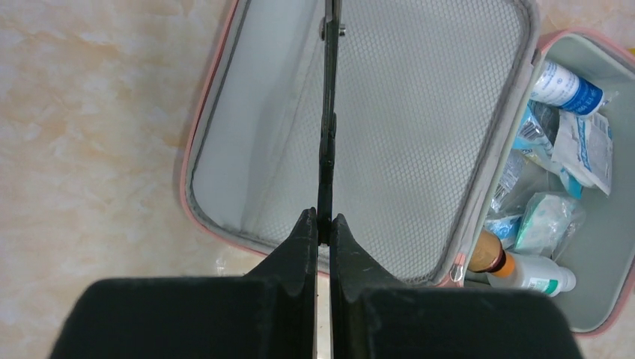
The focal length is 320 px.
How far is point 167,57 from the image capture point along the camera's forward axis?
0.237 meters

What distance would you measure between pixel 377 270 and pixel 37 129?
10.04 inches

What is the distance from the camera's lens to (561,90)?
0.289 meters

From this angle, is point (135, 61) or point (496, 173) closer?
point (135, 61)

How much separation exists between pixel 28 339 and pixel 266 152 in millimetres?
223

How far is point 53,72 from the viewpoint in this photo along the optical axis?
21.6 cm

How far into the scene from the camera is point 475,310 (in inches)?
1.24

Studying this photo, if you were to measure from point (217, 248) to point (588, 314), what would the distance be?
384 mm

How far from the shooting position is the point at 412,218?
249 millimetres

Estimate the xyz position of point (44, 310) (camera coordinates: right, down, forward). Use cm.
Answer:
(-20.5, 9.7, 23.6)

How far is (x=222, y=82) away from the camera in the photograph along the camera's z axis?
0.826 feet

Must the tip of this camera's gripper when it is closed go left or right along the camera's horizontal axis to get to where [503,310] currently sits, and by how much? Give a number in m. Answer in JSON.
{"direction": "right", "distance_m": 0.018}

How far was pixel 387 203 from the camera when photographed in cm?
24.8

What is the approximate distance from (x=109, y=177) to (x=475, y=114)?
0.906ft

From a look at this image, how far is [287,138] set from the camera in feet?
0.885

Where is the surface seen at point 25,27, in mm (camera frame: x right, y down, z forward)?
(-193, -99, 208)

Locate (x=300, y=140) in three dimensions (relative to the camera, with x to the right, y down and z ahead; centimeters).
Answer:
(-1.8, -3.1, 26.4)

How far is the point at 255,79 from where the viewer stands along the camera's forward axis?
259 millimetres

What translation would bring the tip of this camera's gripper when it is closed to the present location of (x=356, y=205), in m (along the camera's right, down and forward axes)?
(0.026, 0.000, 0.099)

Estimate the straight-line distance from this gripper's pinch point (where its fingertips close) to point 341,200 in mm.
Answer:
101

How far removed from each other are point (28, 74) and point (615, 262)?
0.564 meters

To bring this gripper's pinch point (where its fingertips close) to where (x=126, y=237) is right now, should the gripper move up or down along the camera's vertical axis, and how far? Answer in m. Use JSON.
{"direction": "down", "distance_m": 0.025}

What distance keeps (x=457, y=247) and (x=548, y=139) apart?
165mm
